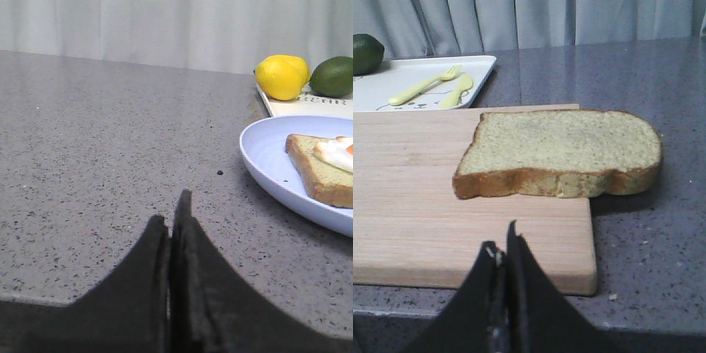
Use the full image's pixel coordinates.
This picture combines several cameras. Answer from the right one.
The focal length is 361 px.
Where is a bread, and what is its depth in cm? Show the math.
Location: (559, 150)
Edges: (463, 155), (662, 153)
Span in the image = sqrt((662 - 463)^2 + (155 - 153)^2) = 199 px
Physical span: about 13.7 cm
Distance = focal length * physical span / span in the image = 361 * 13.7 / 199 = 24.9 cm
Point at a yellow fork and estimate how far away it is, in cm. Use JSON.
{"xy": [425, 84], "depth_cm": 51.9}
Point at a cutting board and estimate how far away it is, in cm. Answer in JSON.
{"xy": [376, 206], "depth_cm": 25.1}
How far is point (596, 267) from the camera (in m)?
0.204
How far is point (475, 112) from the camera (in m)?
0.390
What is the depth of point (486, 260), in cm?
9.7
